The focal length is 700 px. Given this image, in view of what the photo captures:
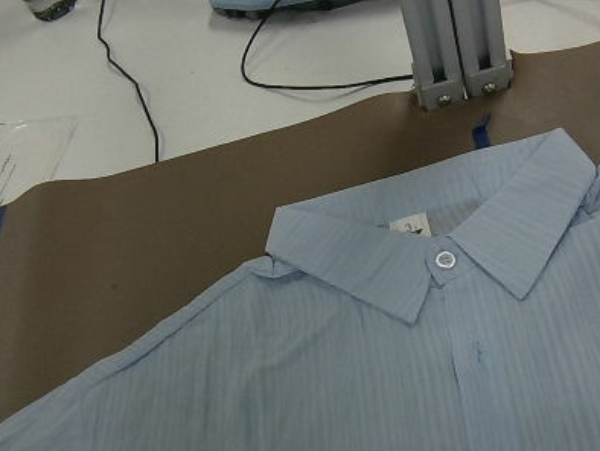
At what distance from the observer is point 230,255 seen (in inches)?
19.59

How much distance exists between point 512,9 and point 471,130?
0.29 metres

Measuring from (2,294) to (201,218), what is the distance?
0.546 ft

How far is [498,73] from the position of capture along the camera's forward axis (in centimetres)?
49.3

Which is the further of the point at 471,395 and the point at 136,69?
the point at 136,69

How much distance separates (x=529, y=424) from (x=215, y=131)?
48.9 centimetres

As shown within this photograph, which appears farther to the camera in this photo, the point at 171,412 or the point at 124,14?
the point at 124,14

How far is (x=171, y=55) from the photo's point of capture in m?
0.86

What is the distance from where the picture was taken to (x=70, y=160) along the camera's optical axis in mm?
802

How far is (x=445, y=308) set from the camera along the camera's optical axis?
41.8 centimetres

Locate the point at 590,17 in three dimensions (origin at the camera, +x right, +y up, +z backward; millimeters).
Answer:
(283, 203, -681)

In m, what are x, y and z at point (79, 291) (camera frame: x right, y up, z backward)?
(-0.162, -0.049, -0.523)

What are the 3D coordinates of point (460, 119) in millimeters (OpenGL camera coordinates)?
(115, 76, -504)

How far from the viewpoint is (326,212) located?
0.49 m

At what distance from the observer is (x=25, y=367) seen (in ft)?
1.62

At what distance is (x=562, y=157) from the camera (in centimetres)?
45.3

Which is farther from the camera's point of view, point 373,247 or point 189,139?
point 189,139

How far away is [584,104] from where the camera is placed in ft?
1.57

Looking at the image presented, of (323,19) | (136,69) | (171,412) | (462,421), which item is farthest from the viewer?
(136,69)

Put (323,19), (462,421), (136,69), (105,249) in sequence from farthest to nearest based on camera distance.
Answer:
(136,69) → (323,19) → (105,249) → (462,421)

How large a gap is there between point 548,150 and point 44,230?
39.1 cm

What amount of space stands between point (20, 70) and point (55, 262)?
50.2 centimetres

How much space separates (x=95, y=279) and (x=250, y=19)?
0.45m
